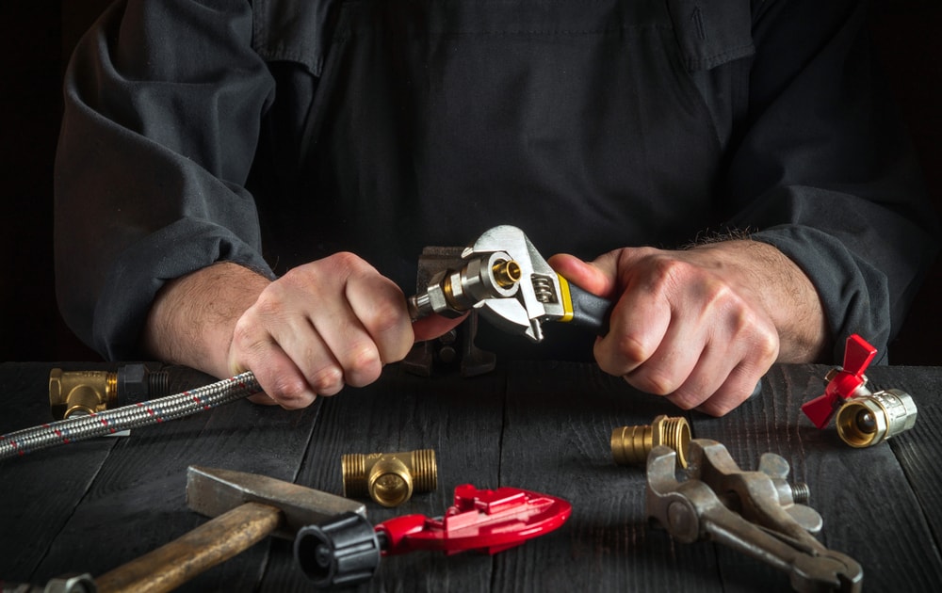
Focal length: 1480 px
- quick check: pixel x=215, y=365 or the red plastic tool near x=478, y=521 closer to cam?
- the red plastic tool near x=478, y=521
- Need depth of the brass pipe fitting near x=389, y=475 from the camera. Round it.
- approximately 0.80 m
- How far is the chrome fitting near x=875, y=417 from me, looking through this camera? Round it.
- approximately 0.86 m
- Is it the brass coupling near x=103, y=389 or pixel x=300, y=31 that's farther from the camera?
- pixel x=300, y=31
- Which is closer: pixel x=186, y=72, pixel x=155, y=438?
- pixel x=155, y=438
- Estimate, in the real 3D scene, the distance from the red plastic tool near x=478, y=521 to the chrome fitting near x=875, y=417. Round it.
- approximately 0.26 m
